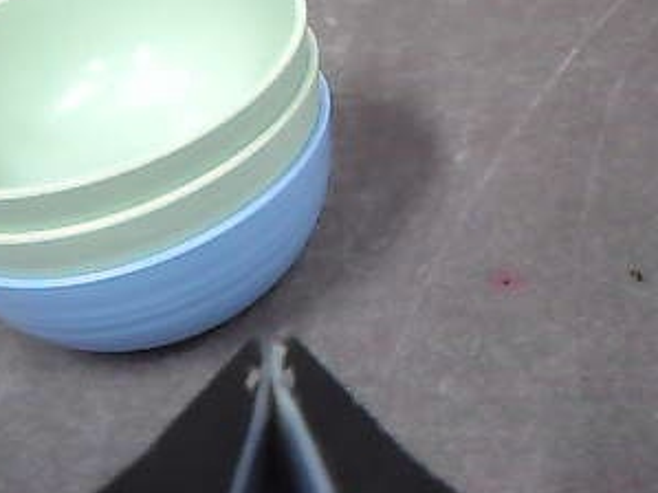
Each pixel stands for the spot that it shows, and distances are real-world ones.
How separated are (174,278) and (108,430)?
58 mm

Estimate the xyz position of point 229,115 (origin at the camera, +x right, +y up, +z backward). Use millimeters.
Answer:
(-25, 34, -253)

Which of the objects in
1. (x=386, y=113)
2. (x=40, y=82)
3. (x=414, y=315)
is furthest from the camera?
(x=386, y=113)

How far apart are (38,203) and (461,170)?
0.531 ft

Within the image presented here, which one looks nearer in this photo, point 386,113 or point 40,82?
point 40,82

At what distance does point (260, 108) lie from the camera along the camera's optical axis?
0.861 feet

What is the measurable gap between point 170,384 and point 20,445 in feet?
0.156

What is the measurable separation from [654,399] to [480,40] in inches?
7.86

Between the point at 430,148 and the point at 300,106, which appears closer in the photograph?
the point at 300,106

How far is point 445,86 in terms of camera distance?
1.301ft

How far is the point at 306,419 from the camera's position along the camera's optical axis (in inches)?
4.16

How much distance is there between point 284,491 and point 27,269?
16.7cm

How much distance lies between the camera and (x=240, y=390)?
11.2cm

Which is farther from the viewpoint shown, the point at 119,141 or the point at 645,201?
the point at 119,141

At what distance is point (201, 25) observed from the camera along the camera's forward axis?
0.348m

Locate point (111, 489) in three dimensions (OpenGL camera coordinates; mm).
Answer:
(-20, -22, -90)

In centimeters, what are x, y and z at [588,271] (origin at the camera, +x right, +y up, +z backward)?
(7.7, -0.7, -30.2)

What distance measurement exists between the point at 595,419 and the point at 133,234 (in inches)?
5.03

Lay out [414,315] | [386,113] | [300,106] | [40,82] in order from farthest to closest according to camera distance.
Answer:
[386,113]
[40,82]
[414,315]
[300,106]

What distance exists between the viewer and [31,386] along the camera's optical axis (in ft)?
1.040

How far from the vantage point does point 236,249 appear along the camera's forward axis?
0.904ft

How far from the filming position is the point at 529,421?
267 mm

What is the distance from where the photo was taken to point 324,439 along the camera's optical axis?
10.2 cm
